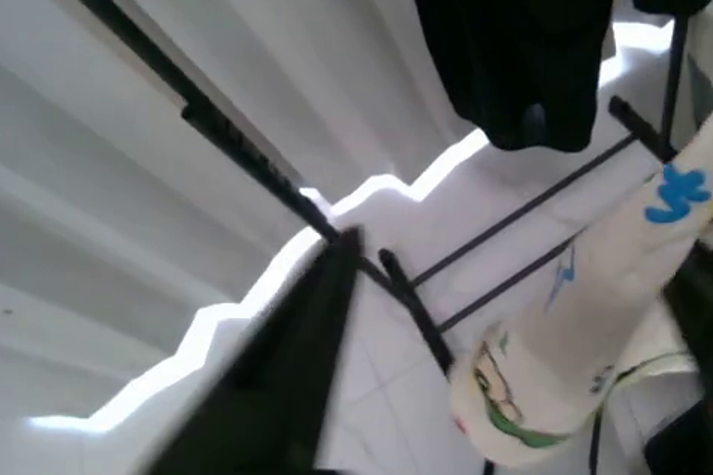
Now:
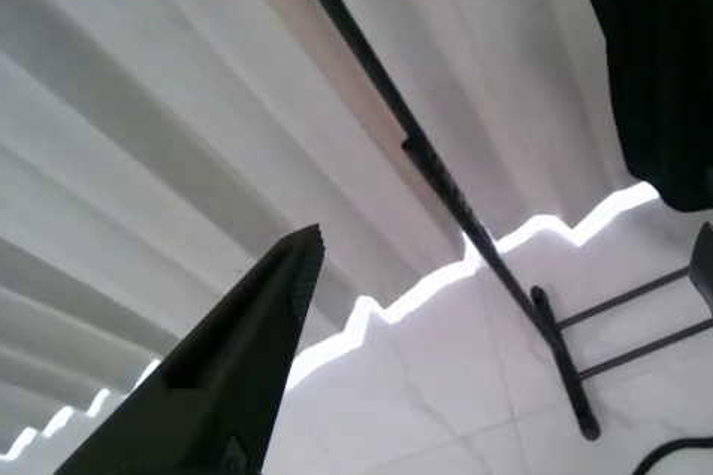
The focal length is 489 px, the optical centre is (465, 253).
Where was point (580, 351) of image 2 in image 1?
[436, 306]
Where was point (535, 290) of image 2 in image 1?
[383, 253]
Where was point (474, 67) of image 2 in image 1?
[270, 21]
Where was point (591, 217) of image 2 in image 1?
[429, 172]
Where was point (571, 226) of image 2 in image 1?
[409, 182]
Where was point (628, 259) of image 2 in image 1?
[469, 207]
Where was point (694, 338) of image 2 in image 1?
[540, 271]
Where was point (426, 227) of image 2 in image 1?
[254, 206]
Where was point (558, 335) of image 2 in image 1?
[412, 294]
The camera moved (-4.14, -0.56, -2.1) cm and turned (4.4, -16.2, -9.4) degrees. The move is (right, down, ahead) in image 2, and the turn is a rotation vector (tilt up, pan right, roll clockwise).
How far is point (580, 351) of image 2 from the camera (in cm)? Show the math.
Match in image 1: (436, 306)
Lens distortion: small
Corrected for the turn = (436, 306) rotated by (-4.4, 16.2, 9.4) degrees = (564, 352)
Shift in x = 564 - 580 = -16 px
Pixels from centre = 564 - 465 = 99 px
Depth = (focal length × move right - pixels from centre × move ahead) / shift = (489 × (-4.14) - 99 × (-2.1)) / (-16) = (-2024.46 - (-207.9)) / (-16) = -1816.56 / (-16) = 113.5 cm
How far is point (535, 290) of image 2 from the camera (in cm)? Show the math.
Match in image 1: (383, 253)
Lens distortion: small
Corrected for the turn = (383, 253) rotated by (-4.4, 16.2, 9.4) degrees = (520, 289)
Shift in x = 520 - 535 = -15 px
Pixels from centre = 520 - 465 = 55 px
Depth = (focal length × move right - pixels from centre × move ahead) / shift = (489 × (-4.14) - 55 × (-2.1)) / (-15) = (-2024.46 - (-115.5)) / (-15) = -1908.96 / (-15) = 127.3 cm
